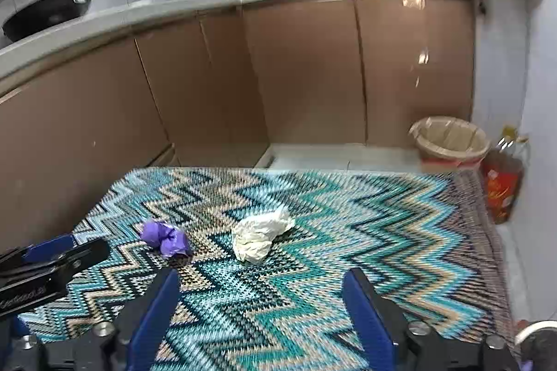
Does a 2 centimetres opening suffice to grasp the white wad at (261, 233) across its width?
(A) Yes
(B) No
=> (B)
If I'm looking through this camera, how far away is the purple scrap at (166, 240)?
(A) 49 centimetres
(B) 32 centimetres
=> (B)
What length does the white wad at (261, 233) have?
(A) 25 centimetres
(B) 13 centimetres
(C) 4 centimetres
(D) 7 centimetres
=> (D)
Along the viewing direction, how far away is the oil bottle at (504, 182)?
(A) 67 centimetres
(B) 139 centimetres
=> (A)
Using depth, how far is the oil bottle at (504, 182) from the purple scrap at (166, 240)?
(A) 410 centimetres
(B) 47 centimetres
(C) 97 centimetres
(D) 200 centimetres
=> (C)
